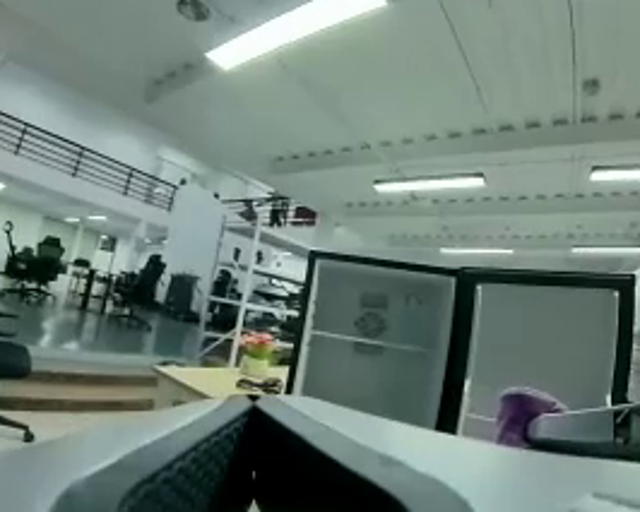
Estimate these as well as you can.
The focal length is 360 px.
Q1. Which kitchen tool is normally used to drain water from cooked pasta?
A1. A colander

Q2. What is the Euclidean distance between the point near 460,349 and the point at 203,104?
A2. 10.7 ft.

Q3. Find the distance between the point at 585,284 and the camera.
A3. 2.5 ft.

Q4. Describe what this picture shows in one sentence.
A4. A tilted view across a white surface shows two dark-framed panels, a purple item, flowers on a table, shelving, and office chairs in the background under bright ceiling lights.

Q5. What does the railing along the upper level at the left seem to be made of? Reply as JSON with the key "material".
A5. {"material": "metal"}

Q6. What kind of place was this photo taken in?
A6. It is a large, bright indoor workspace that looks like an open office or workshop.

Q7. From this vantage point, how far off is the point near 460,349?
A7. 2.9 ft.

